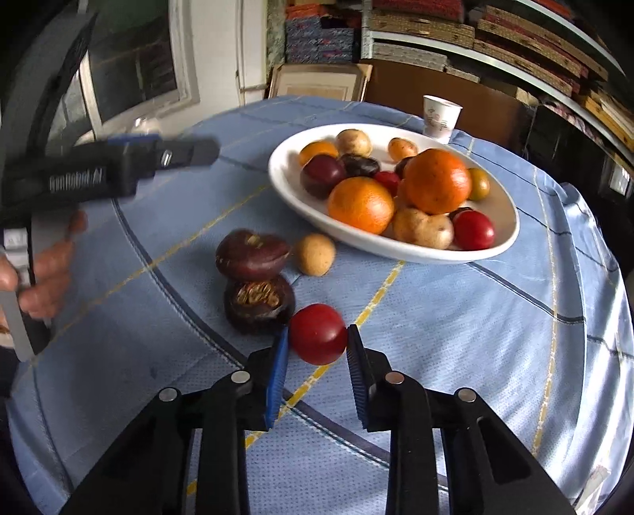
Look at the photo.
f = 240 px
Input: If I'm looking through this camera, how far away is point (268, 443)? Tell me briefly.
Output: I'd estimate 100 millimeters.
Input: Tell me which of point (134, 289) and point (296, 170) is more distant from the lens. Tell me briefly.
Output: Point (296, 170) lies farther out.
Input: In this image, is point (207, 224) over 130 millimeters away from the camera? Write 1 for yes and 0 for no.
Output: 1
Input: Give the depth of point (202, 339) relative to the camera. Tell me briefly.
Output: Maybe 137 millimeters.
Input: What distance is point (490, 247) from the camera at? Tell me briefly.
Output: It's roughly 142 millimeters from the lens.
Input: So how far away from us is point (315, 237) in this picture? Tell me briefly.
Output: Point (315, 237) sits about 161 millimeters away.
Input: Give an estimate of the distance between point (315, 237) and point (296, 170). Tell me briefly.
Output: About 116 millimeters apart.
Input: Now find how far point (202, 339) is from point (490, 247). Tell me briefly.
Output: ~204 millimeters
